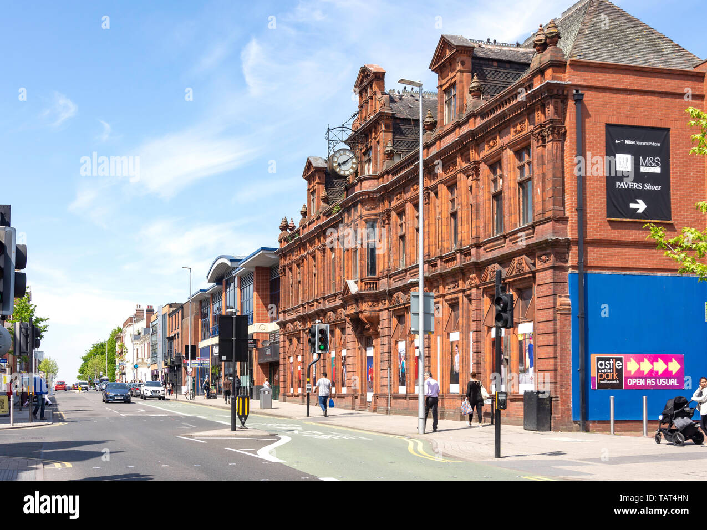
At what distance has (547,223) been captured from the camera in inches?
993

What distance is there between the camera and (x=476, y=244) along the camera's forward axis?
29.8 meters

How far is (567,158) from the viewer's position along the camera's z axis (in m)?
25.1

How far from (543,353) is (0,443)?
606 inches

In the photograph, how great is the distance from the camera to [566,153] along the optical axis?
25.2 meters

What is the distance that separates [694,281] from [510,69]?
1167 centimetres

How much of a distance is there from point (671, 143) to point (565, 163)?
3.91 metres

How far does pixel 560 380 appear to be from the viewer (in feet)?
79.7

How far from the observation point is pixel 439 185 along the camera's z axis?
33489 millimetres

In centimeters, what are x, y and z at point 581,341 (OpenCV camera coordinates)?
(681, 229, 2429)

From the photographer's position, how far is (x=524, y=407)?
968 inches

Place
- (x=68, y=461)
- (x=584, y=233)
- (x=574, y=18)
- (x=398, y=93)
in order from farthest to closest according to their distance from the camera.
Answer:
(x=398, y=93)
(x=574, y=18)
(x=584, y=233)
(x=68, y=461)

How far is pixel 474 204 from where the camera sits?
3033 cm

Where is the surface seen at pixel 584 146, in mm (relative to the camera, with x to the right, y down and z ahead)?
(7161, -3683, 25181)

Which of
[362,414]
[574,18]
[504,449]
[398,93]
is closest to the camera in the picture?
[504,449]

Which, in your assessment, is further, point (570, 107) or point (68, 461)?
point (570, 107)

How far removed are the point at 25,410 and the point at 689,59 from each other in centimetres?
3640

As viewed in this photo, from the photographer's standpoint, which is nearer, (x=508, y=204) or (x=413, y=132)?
(x=508, y=204)

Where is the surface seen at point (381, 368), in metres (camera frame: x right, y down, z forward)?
(1.32, 4.93, 38.78)

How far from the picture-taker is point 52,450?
1824 centimetres

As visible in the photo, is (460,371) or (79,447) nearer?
(79,447)

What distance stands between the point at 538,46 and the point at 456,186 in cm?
746

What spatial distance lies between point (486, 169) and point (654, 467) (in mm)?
16622
